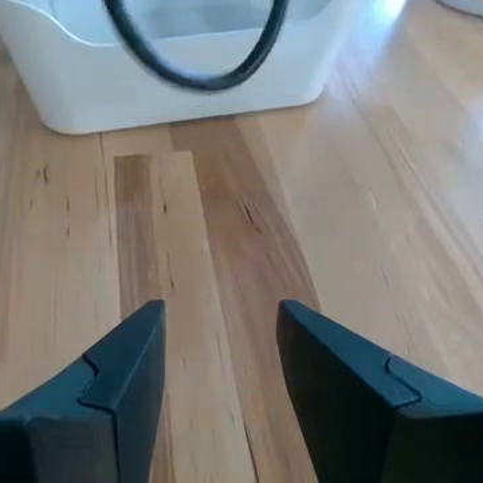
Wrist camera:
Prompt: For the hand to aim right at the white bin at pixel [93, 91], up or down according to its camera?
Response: up

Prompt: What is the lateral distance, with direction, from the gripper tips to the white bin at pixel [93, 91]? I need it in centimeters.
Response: left: 6.1

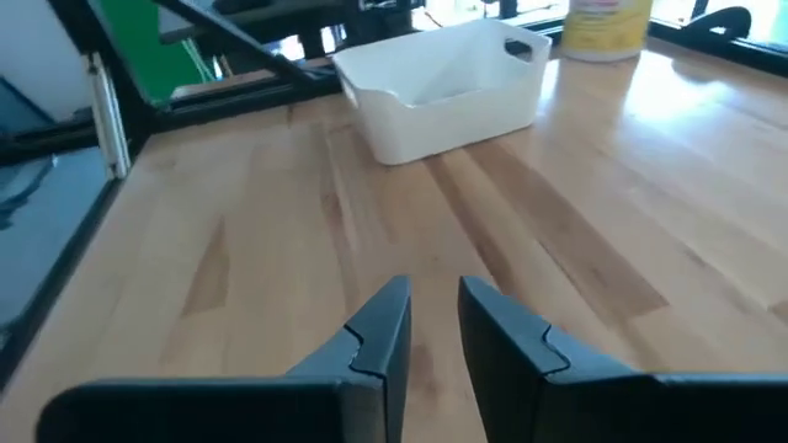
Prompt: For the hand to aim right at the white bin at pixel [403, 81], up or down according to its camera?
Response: up

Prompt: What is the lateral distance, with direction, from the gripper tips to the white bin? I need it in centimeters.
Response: left: 1.0

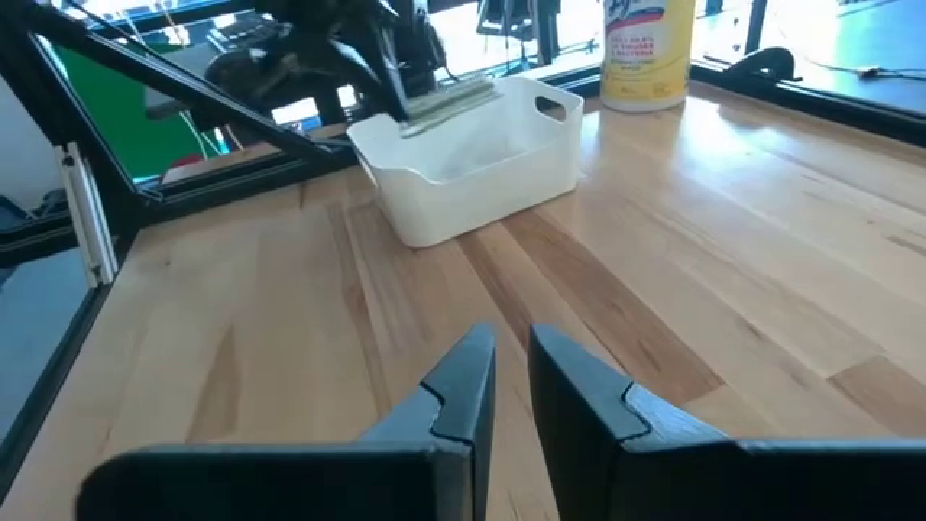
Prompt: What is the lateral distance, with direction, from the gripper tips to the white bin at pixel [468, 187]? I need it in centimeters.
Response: left: 1.5

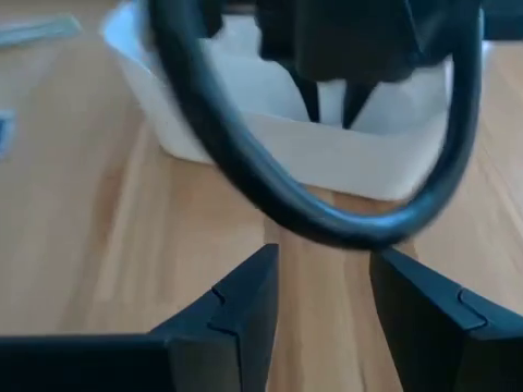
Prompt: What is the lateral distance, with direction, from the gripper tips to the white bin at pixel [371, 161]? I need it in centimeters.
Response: right: 2.9

